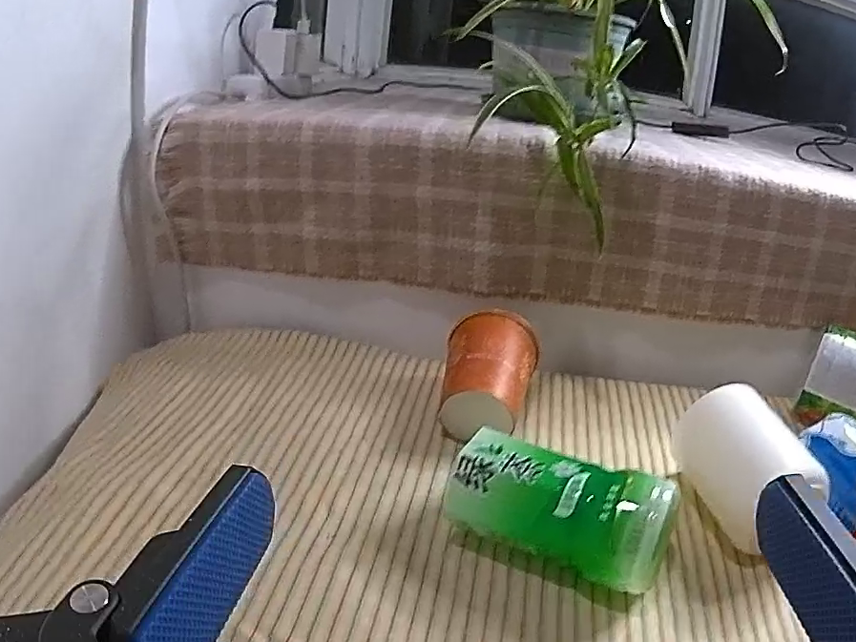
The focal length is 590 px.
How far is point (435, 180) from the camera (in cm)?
45.7
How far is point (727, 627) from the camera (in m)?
0.27
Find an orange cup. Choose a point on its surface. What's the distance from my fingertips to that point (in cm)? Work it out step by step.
Where the fingertips would meet: at (506, 463), depth ≈ 13.1 cm
Orange cup: at (494, 349), depth ≈ 42.0 cm
Forward = object depth − fingertip depth = 42.0 − 13.1 = 28.9 cm
Right of the fingertips ≈ -0.9 cm
Down from the fingertips ≈ -0.7 cm
Distance = √(forward² + right² + down²) = √(28.9² + (-0.9)² + (-0.7)²) = 28.9 cm
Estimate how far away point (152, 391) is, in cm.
40.3
